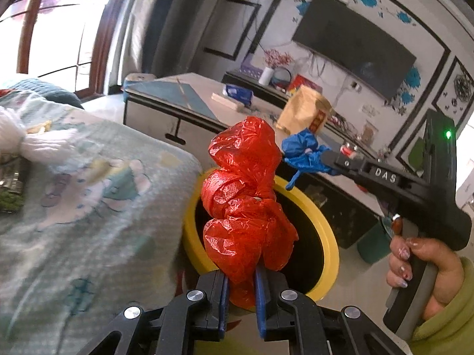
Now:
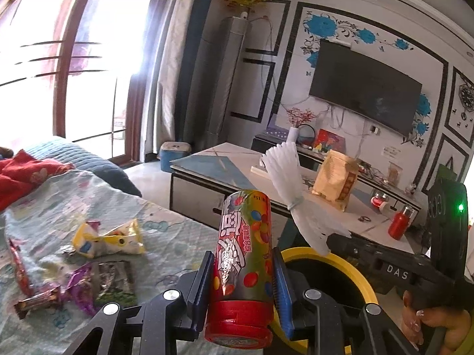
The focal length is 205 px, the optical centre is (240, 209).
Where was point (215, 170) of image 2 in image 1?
[172, 94]
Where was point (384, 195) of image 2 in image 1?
[355, 147]
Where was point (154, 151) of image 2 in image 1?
[119, 83]
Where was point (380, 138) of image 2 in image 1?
[360, 95]
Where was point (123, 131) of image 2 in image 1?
[88, 64]
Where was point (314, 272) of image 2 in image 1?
hidden
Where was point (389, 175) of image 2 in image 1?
[363, 133]
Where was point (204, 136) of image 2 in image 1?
[174, 70]
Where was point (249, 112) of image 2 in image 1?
[224, 49]
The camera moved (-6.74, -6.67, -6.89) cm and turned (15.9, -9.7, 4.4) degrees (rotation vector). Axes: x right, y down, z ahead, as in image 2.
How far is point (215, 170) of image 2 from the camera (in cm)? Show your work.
Same point in image 1: (172, 94)
Lens distortion: too large to triangulate
Depth: about 99.7 cm
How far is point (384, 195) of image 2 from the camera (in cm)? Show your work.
Same point in image 1: (355, 147)
Lens distortion: too large to triangulate
Depth: about 118.1 cm
